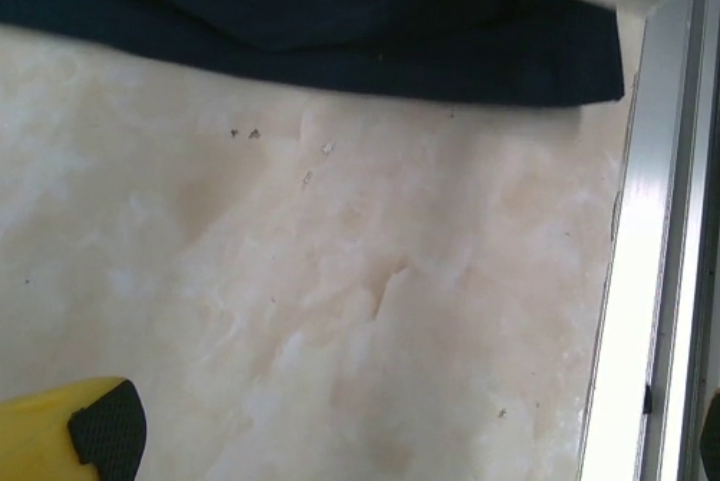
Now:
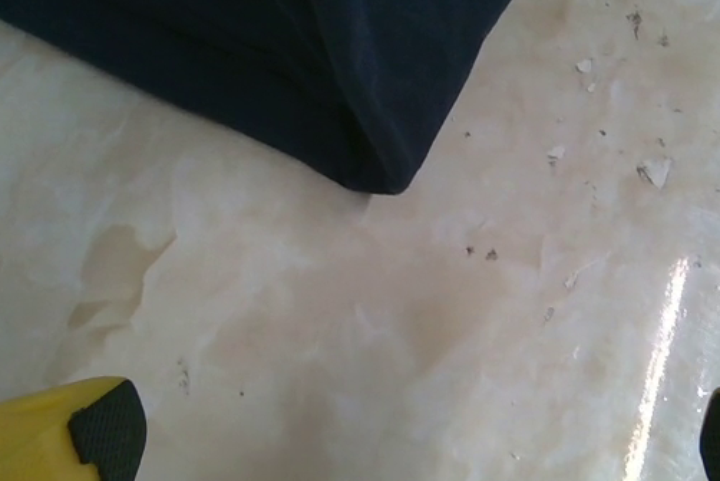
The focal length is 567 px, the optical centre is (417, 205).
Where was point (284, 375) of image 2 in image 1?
[65, 261]
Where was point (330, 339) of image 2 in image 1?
[106, 225]
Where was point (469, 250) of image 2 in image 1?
[233, 132]
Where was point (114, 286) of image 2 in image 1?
out of view
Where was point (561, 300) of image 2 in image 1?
[319, 164]
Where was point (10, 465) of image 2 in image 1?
on the gripper
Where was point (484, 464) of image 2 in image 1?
[247, 311]
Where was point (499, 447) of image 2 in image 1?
[262, 295]
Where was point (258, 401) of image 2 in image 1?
[42, 285]
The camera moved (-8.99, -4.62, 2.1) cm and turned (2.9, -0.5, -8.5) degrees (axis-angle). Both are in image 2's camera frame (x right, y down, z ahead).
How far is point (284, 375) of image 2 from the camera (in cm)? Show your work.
Same point in image 1: (65, 261)
Lens distortion: small
Without the rotation = (65, 261) rotated by (-2.9, 0.5, 8.5) degrees = (64, 237)
Parallax in x = 64 - 284 = -220 px
Pixels from centre = 64 - 417 = -353 px
Depth = (focal length * move right - pixels from centre * move ahead) / parallax = (567 * (-8.99) - (-353) * 2.1) / (-220) = (-5097.33 - (-741.3)) / (-220) = -4356.03 / (-220) = 19.8 cm
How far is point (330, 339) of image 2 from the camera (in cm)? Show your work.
Same point in image 1: (106, 225)
Lens distortion: small
Without the rotation = (106, 225) rotated by (-2.9, 0.5, 8.5) degrees = (110, 208)
Parallax in x = 110 - 330 = -220 px
Pixels from centre = 110 - 417 = -307 px
Depth = (focal length * move right - pixels from centre * move ahead) / parallax = (567 * (-8.99) - (-307) * 2.1) / (-220) = (-5097.33 - (-644.7)) / (-220) = -4452.63 / (-220) = 20.2 cm
